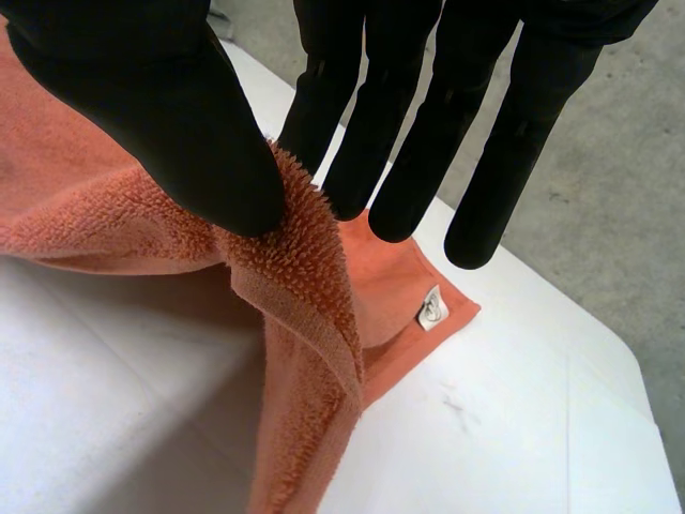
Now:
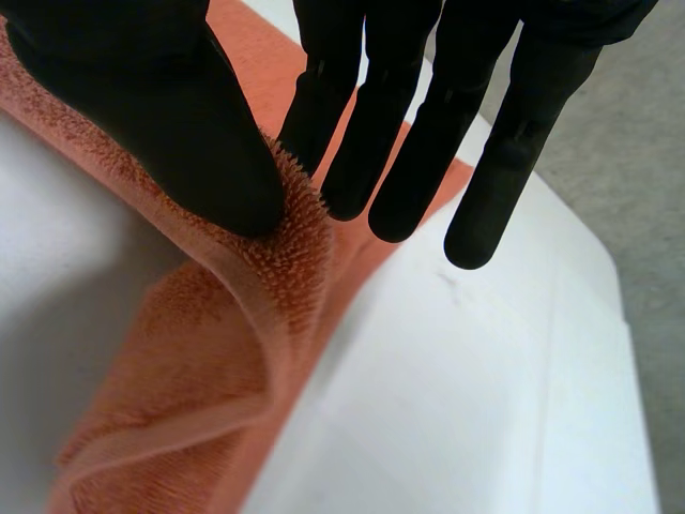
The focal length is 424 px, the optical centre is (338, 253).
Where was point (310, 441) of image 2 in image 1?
out of view
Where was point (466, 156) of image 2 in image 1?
[465, 273]
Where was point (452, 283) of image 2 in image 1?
[458, 409]
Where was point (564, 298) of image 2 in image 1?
[579, 404]
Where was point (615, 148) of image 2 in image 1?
[609, 246]
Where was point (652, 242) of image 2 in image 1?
[668, 332]
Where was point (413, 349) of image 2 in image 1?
[423, 483]
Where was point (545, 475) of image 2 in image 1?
out of view
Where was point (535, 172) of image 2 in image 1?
[538, 274]
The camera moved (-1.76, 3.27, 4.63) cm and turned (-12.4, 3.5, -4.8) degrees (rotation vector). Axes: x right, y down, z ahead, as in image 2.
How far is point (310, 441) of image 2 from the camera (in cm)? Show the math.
Match in image 1: out of view, so can't triangulate
Depth ~ 18.5 cm
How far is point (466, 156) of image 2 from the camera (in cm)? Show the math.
Match in image 1: (465, 273)
Lens distortion: small
Corrected for the turn = (465, 273) rotated by (12.4, -3.5, 4.8) degrees = (440, 191)
Disparity in y = 191 - 156 = 35 px
Pixels from centre = 191 - 253 = -62 px
Depth = (focal length * move down - pixels from centre * move ahead) / disparity = (424 * 3.27 - (-62) * 4.63) / 35 = (1386.48 - (-287.06)) / 35 = 1673.54 / 35 = 47.8 cm
